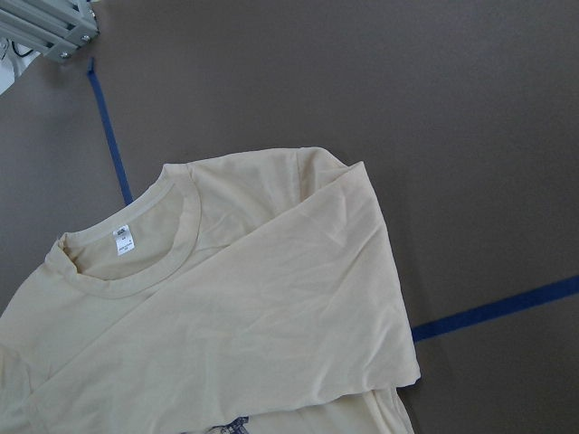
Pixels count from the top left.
So how far away from us is pixel <159, 161> in this picture in centimetres?

39.4 centimetres

Distance, pixel <408, 271> to pixel <548, 87> in centimetres?

14.8 centimetres

Estimate the true distance between pixel <308, 224> and pixel <89, 312>. Answer in centimetres.

25.7 centimetres

Depth-wise, which is further back, pixel <548, 87> or pixel <232, 261>?

Pixel <232, 261>

I want the depth gap: how far behind pixel <408, 271> is pixel <89, 312> in centimetres?

12.5 centimetres

Depth ordering question: pixel <308, 224> in front of pixel <262, 23> relative to the camera?

Yes

